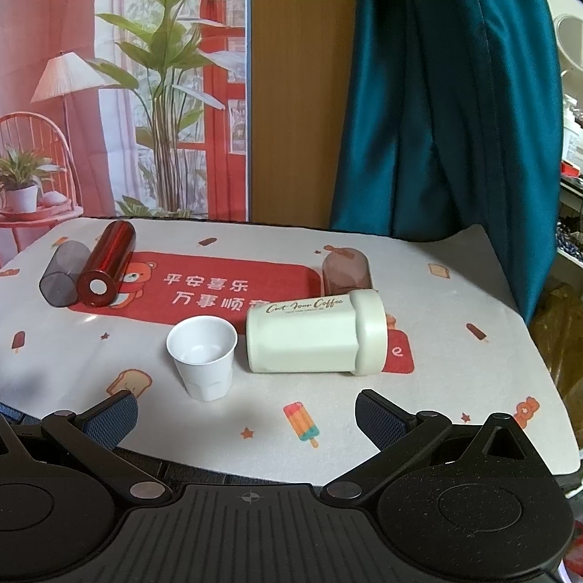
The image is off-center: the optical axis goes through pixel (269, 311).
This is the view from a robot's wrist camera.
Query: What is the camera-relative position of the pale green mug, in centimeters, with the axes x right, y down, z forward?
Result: (5.9, 2.1, 30.9)
